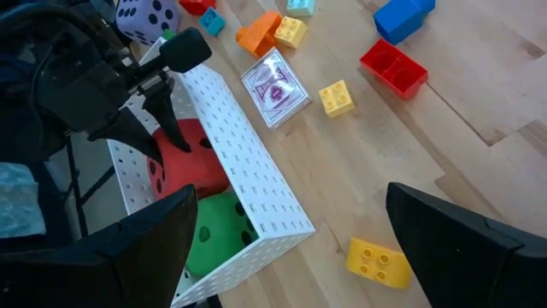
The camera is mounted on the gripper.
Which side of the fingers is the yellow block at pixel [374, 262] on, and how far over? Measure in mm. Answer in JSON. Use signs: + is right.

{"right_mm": 90}

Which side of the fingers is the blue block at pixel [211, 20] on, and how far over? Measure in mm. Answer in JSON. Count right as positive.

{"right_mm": -111}

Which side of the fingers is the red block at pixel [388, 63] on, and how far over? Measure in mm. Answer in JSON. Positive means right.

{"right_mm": 109}

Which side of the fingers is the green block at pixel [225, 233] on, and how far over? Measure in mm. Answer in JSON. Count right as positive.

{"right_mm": -60}

